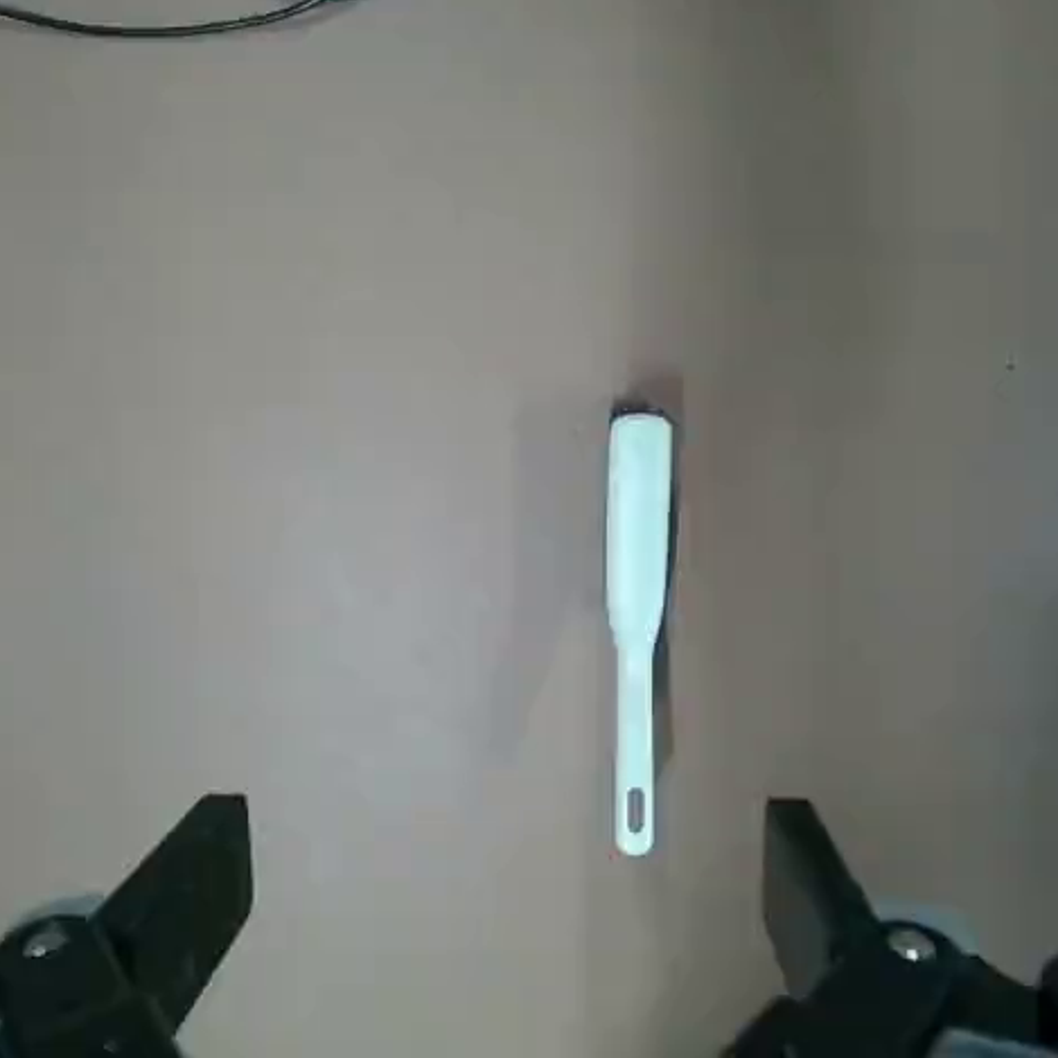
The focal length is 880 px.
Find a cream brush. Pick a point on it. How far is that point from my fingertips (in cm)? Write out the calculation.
Where the fingertips would meet: pixel (512, 813), depth ≈ 15.6 cm
Cream brush: pixel (639, 562), depth ≈ 55.1 cm
Forward = object depth - fingertip depth = 55.1 - 15.6 = 39.5 cm
Right of the fingertips ≈ 5.9 cm
Down from the fingertips ≈ -2.9 cm
Distance = sqrt(forward^2 + right^2 + down^2) = sqrt(39.5^2 + 5.9^2 + (-2.9)^2) = 40.0 cm
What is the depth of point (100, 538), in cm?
60.8
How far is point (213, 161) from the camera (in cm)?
57.6
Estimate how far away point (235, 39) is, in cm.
56.6
